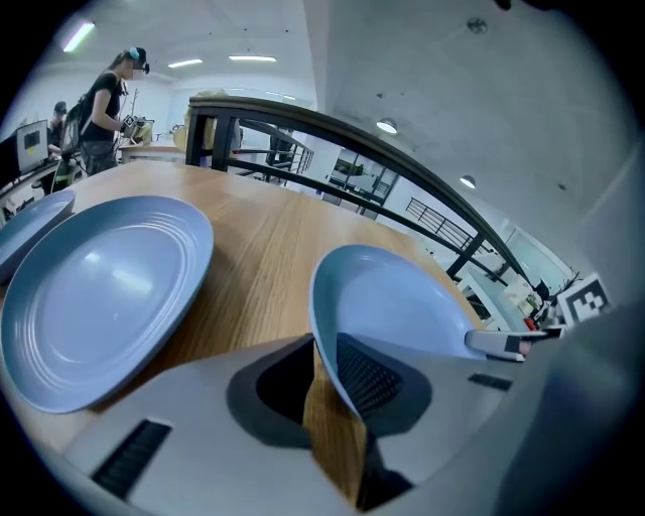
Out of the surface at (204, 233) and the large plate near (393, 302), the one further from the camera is the large plate near (393, 302).
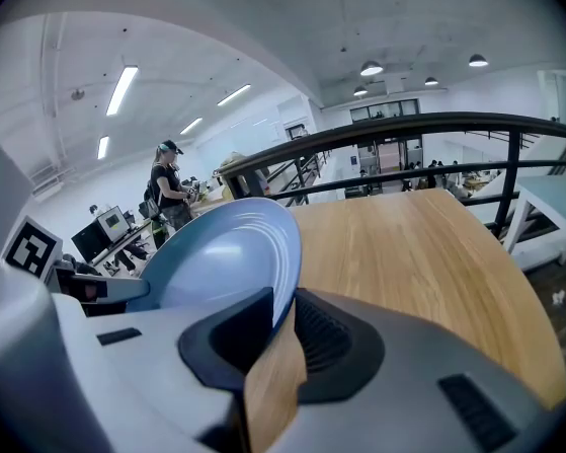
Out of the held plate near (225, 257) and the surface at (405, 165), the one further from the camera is the surface at (405, 165).
